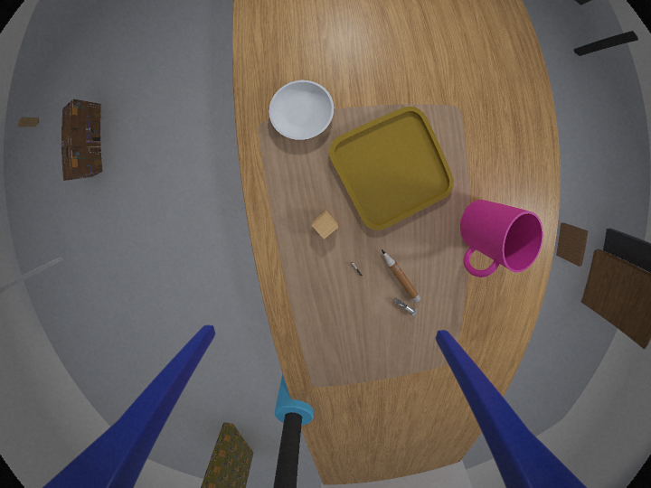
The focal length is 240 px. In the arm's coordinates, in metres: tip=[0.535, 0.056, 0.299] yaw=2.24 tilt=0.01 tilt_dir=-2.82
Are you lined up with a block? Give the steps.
Block: pixel (325, 224)
Going straight down, the gripper lands at: (327, 222)
Error right in the image ≈ -0.003 m
Error up in the image ≈ -0.003 m
Image right, in the arm's axes = (cos(yaw), sin(yaw)) = (cos(2.24), sin(2.24)) = (-0.620, 0.784)
Image up, in the arm's axes = (-sin(yaw), cos(yaw)) = (-0.784, -0.620)
Move = error right * image right + error up * image up = -0.003 * (-0.620, 0.784) + (-0.003) * (-0.784, -0.620) = (0.004, 0.000) m
Goal = tip + move = (0.535, 0.056) + (0.004, 0.000) = (0.539, 0.056) m
Length of the move = sqrt(0.004^2 + 0.000^2) = 0.004 m
Lined up (within 0.02 m)? 0.004 < 0.02, so yes
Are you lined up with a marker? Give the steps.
Marker: pixel (401, 277)
Going straight down, the gripper lands at: (327, 222)
Error right in the image ≈ 0.116 m
Error up in the image ≈ -0.084 m
Image right, in the arm's axes = (cos(yaw), sin(yaw)) = (cos(2.24), sin(2.24)) = (-0.620, 0.784)
Image up, in the arm's axes = (-sin(yaw), cos(yaw)) = (-0.784, -0.620)
Move = error right * image right + error up * image up = 0.116 * (-0.620, 0.784) + (-0.084) * (-0.784, -0.620) = (-0.006, 0.143) m
Goal = tip + move = (0.535, 0.056) + (-0.006, 0.143) = (0.529, 0.199) m
Length of the move = sqrt((-0.006)^2 + 0.143^2) = 0.143 m
Lined up (within 0.02 m)? 0.143 >= 0.02, so no
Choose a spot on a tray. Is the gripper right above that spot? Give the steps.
Tray: pixel (391, 167)
Going straight down, the gripper lands at: (327, 222)
Error right in the image ≈ 0.089 m
Error up in the image ≈ 0.077 m
Image right, in the arm's axes = (cos(yaw), sin(yaw)) = (cos(2.24), sin(2.24)) = (-0.620, 0.784)
Image up, in the arm's axes = (-sin(yaw), cos(yaw)) = (-0.784, -0.620)
Move = error right * image right + error up * image up = 0.089 * (-0.620, 0.784) + 0.077 * (-0.784, -0.620) = (-0.116, 0.022) m
Goal = tip + move = (0.535, 0.056) + (-0.116, 0.022) = (0.419, 0.078) m
Length of the move = sqrt((-0.116)^2 + 0.022^2) = 0.118 m
Lined up (within 0.02 m)? 0.118 >= 0.02, so no
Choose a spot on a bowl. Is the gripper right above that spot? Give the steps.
Bowl: pixel (301, 109)
Going straight down, the gripper lands at: (327, 222)
Error right in the image ≈ -0.039 m
Error up in the image ≈ 0.156 m
Image right, in the arm's axes = (cos(yaw), sin(yaw)) = (cos(2.24), sin(2.24)) = (-0.620, 0.784)
Image up, in the arm's axes = (-sin(yaw), cos(yaw)) = (-0.784, -0.620)
Move = error right * image right + error up * image up = -0.039 * (-0.620, 0.784) + 0.156 * (-0.784, -0.620) = (-0.098, -0.127) m
Goal = tip + move = (0.535, 0.056) + (-0.098, -0.127) = (0.437, -0.071) m
Length of the move = sqrt((-0.098)^2 + (-0.127)^2) = 0.160 m
Lined up (within 0.02 m)? 0.160 >= 0.02, so no
